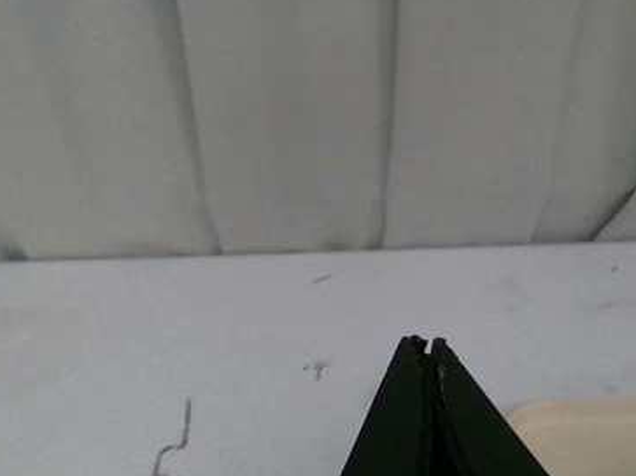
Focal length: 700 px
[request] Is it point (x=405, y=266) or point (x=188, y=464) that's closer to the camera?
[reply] point (x=188, y=464)
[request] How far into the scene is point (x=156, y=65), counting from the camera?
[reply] around 15.7 inches
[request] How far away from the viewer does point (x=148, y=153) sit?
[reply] around 17.4 inches
